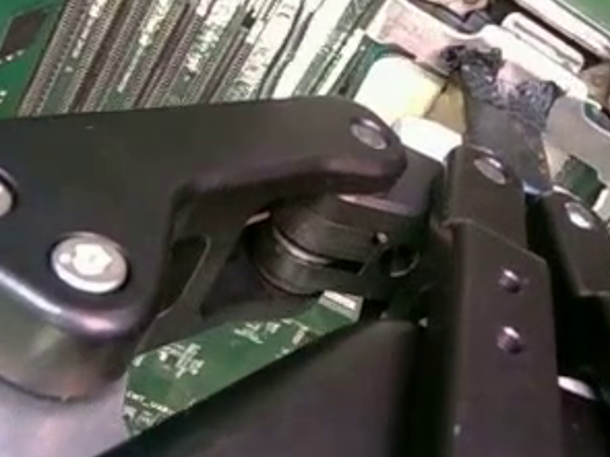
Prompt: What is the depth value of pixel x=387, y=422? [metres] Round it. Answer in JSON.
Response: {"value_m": 0.08}

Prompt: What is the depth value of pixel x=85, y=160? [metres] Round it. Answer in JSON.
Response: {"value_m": 0.08}

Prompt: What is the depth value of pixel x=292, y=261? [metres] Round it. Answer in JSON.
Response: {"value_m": 0.11}

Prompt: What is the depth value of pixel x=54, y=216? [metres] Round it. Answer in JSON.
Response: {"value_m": 0.08}

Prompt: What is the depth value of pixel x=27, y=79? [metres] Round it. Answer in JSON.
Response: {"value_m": 0.16}

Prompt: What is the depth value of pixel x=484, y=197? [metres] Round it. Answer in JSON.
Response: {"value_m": 0.11}

